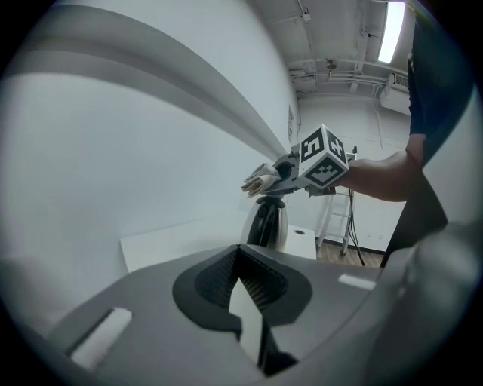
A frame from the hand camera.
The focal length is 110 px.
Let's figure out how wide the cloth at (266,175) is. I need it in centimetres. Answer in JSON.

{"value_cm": 4.9}

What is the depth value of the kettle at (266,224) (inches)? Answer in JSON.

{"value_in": 10.0}

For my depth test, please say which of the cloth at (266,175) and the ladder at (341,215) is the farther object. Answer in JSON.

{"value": "ladder"}

